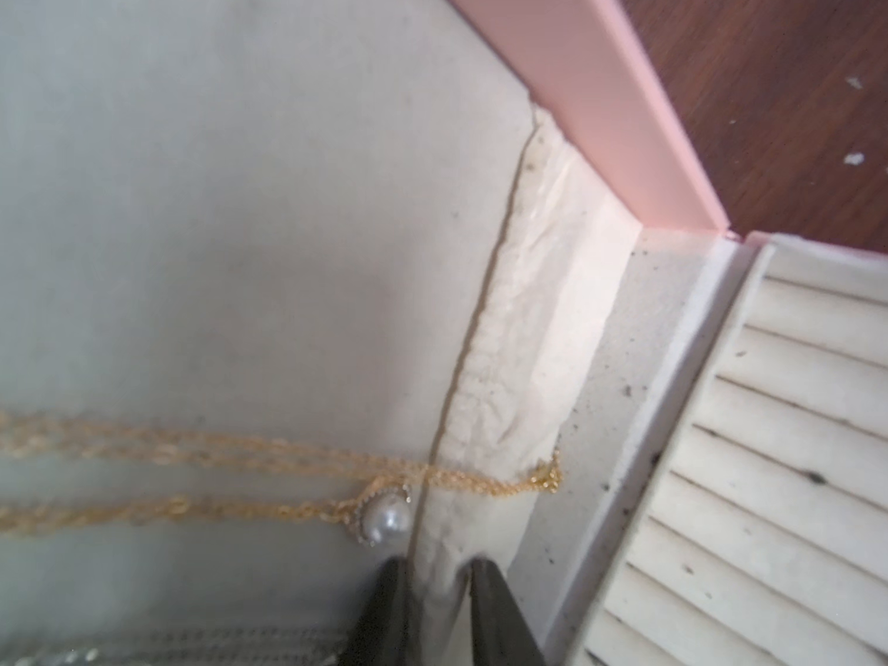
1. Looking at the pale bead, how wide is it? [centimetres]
About 1.1 centimeters
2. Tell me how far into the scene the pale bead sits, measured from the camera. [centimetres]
About 8.3 centimeters
